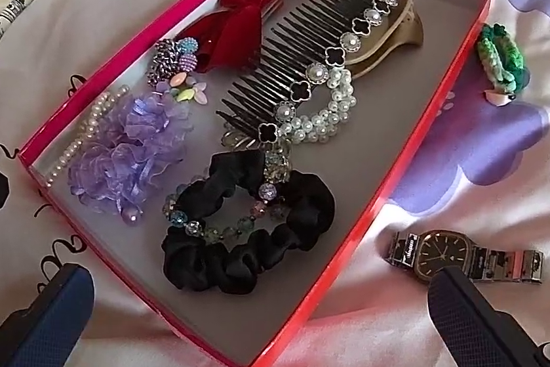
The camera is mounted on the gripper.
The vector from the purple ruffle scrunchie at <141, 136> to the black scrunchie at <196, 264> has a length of 78 millimetres.
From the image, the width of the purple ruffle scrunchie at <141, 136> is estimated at 79 millimetres.
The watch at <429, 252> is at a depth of 185 millimetres.
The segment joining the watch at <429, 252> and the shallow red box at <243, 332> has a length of 99 millimetres.
